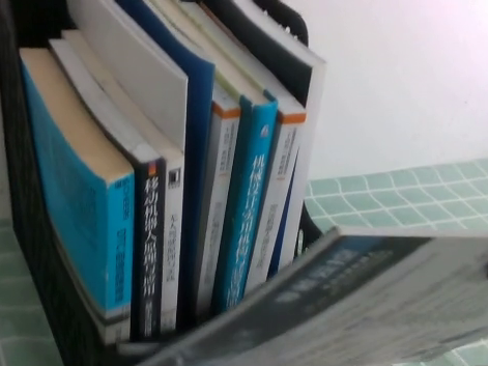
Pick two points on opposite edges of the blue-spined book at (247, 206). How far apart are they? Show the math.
Actual span ≈ 2.2 cm
Opposite edges: (227, 203), (259, 208)
Span in pixels = √((259 - 227)² + (208 - 203)²) = 32 px
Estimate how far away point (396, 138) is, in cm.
86.3
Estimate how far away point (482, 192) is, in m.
0.917
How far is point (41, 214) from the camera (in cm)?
50.9
